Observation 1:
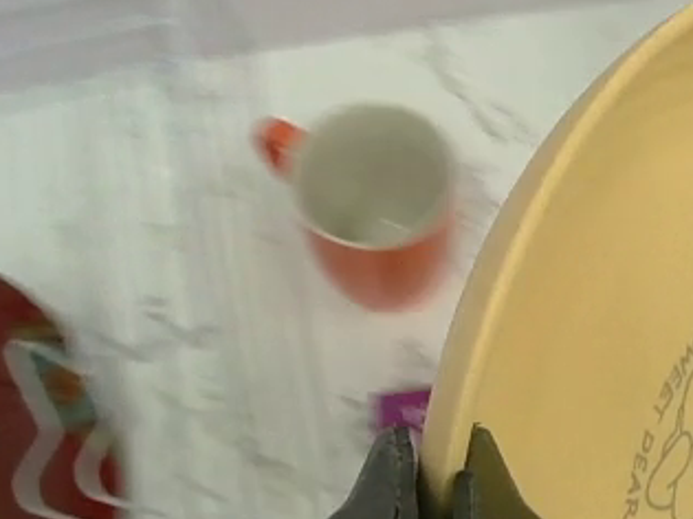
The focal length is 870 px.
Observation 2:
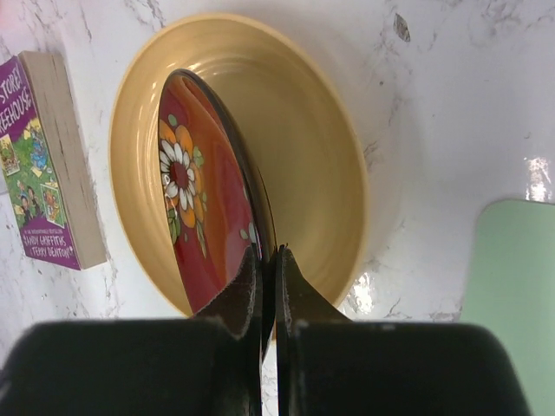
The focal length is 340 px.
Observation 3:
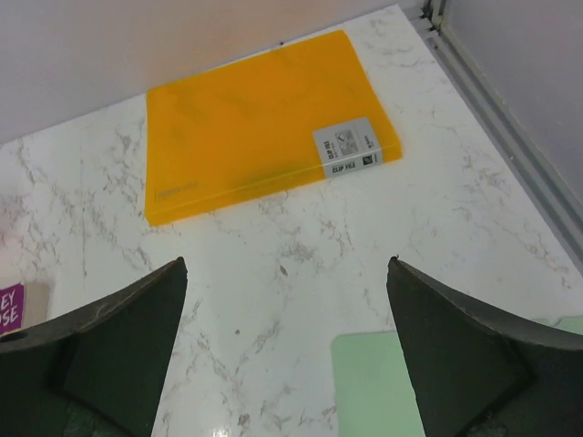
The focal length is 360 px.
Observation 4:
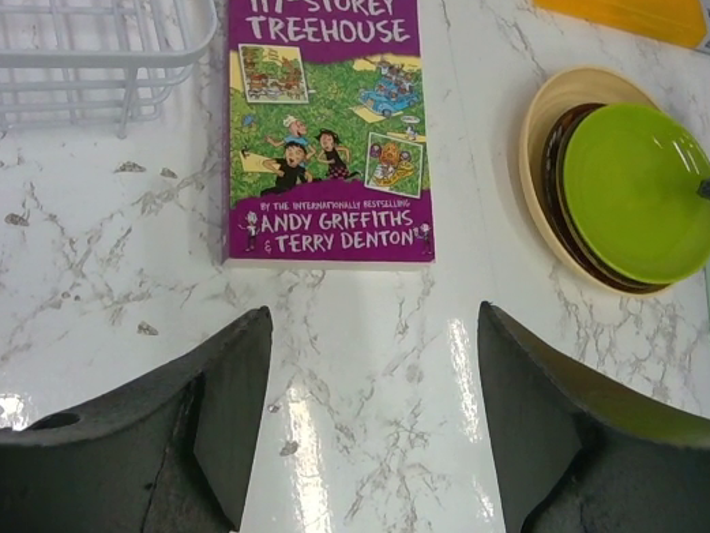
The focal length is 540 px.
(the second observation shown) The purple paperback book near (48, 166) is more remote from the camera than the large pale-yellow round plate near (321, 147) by 12.5cm.
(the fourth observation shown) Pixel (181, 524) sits 8.6cm from the camera.
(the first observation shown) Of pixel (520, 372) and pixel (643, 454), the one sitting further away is pixel (643, 454).
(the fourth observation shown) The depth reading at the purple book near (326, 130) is 32.9cm.
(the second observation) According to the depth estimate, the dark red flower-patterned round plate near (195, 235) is 20.5cm from the camera.
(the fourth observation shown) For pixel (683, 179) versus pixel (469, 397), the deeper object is pixel (683, 179).
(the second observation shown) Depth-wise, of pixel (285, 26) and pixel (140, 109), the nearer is pixel (285, 26).
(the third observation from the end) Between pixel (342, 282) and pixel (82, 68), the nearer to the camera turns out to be pixel (342, 282).
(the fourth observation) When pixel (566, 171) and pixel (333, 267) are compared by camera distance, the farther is pixel (566, 171).
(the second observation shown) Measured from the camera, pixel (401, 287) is 18.4cm away.
